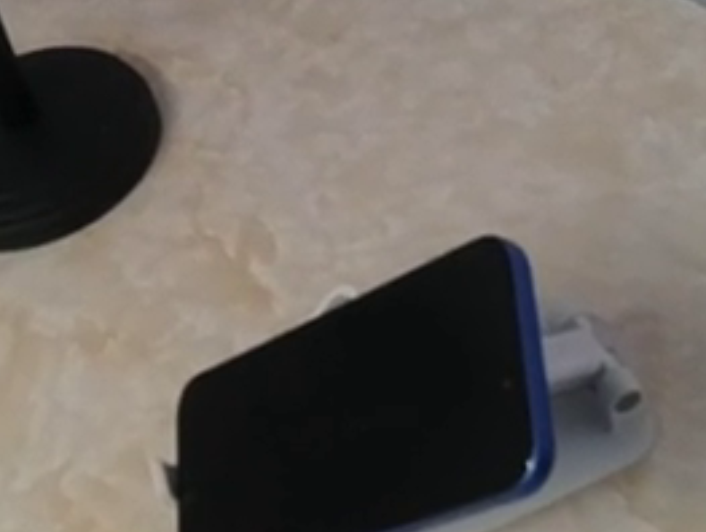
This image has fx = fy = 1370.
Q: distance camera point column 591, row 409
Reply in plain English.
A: The camera is separated from point column 591, row 409 by 43.1 centimeters.
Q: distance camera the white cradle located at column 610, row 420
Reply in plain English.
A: The camera is separated from the white cradle located at column 610, row 420 by 42.6 centimeters.
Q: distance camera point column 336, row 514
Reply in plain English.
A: The camera is separated from point column 336, row 514 by 38.2 centimeters.
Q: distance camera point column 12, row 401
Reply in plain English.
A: The camera is separated from point column 12, row 401 by 49.7 centimeters.
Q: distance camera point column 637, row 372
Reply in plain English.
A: The camera is separated from point column 637, row 372 by 45.3 centimeters.
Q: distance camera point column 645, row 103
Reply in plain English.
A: The camera is separated from point column 645, row 103 by 53.3 centimeters.
